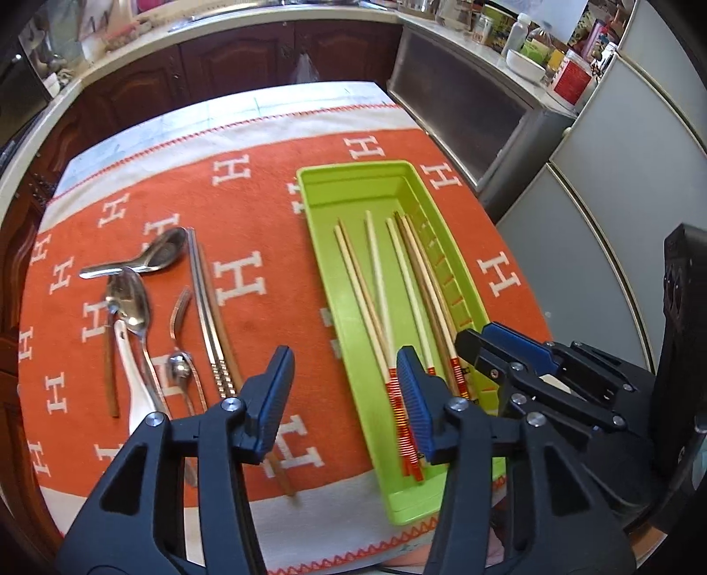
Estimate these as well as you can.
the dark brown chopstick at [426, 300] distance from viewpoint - 24.0 cm
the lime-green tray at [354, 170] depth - 25.5 cm
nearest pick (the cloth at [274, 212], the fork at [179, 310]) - the fork
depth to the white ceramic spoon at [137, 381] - 16.9 cm
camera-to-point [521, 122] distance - 45.4 cm
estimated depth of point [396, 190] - 28.9 cm
